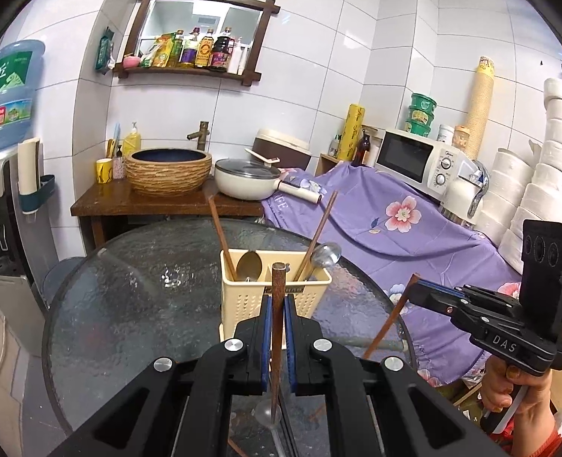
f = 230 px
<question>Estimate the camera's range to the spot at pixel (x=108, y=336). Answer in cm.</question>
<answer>27.0cm.</answer>
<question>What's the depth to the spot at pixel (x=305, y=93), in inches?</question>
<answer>46.8in.</answer>
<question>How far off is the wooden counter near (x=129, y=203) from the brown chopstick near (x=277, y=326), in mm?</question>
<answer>826mm.</answer>
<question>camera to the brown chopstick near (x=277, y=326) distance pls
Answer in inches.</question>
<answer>4.6in.</answer>
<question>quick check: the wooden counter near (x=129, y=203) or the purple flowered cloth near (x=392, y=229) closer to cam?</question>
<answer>The wooden counter.</answer>
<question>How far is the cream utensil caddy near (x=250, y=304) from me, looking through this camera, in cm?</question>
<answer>27.8cm.</answer>
